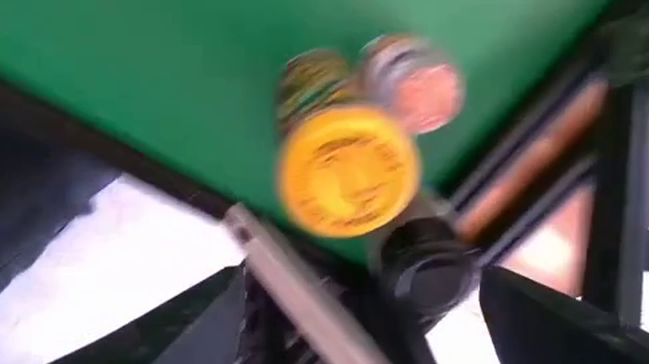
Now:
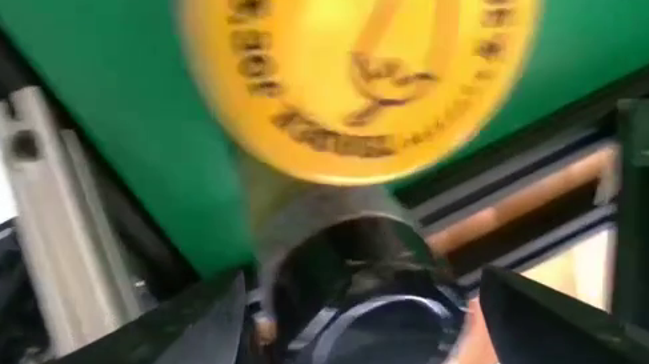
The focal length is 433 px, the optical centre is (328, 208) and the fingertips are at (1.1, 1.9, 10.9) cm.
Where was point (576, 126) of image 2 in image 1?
[569, 70]
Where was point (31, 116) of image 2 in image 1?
[239, 220]
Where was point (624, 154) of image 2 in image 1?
[609, 78]
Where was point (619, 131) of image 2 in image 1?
[605, 56]
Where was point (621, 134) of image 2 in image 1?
[607, 58]
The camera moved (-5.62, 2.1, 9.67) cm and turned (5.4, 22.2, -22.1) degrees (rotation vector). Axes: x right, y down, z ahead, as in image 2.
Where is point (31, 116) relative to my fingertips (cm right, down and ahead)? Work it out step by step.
Same point in image 1: (239, 220)
Lens distortion: small
Without the rotation = (239, 220) rotated by (-5.4, -22.2, 22.1) degrees = (36, 189)
Parallax in y = 189 - 116 = 73 px
Pixels from centre = 189 - 208 = -19 px
Depth = (focal length · move down - pixels from centre · move ahead) / parallax = (433 · 2.1 - (-19) · 9.67) / 73 = (909.3 - (-183.73)) / 73 = 1093.03 / 73 = 15.0 cm
Right of the camera = (x - centre x) · depth / focal length = (31 - 328) · 15.0 / 433 = -10.3 cm
Down from the camera = (y - centre y) · depth / focal length = (116 - 208) · 15.0 / 433 = -3.2 cm
Offset = (right, down, depth) - fingertips = (-10.3, -3.2, 15.0) - (1.1, 1.9, 10.9) = (-11.4, -5.1, 4.1) cm
Between the fingers? no
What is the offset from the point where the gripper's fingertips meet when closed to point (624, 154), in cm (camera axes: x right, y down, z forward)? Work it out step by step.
Same point in image 1: (609, 78)
Lens distortion: small
Without the rotation = (609, 78) rotated by (-5.4, -22.2, 22.1) degrees = (427, 204)
Parallax in x = 427 - 624 = -197 px
Pixels from centre = 427 - 328 = 99 px
Depth = (focal length · move right - pixels from centre · move ahead) / parallax = (433 · (-5.62) - 99 · 9.67) / (-197) = (-2433.46 - 957.33) / (-197) = -3390.79 / (-197) = 17.2 cm
Right of the camera ≈ 11.9 cm
Down from the camera ≈ -2.2 cm
Offset = (right, down, depth) - fingertips = (11.9, -2.2, 17.2) - (1.1, 1.9, 10.9) = (10.8, -4.1, 6.3) cm
Between the fingers? no
